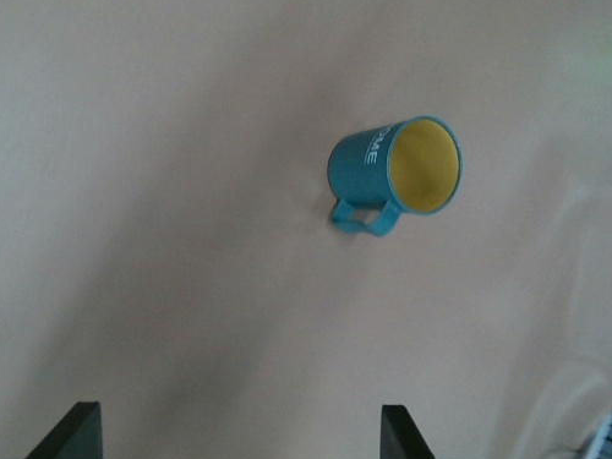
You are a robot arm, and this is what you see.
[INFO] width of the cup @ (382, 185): 7.4 centimeters.
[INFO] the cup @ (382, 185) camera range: 37.8 centimeters.
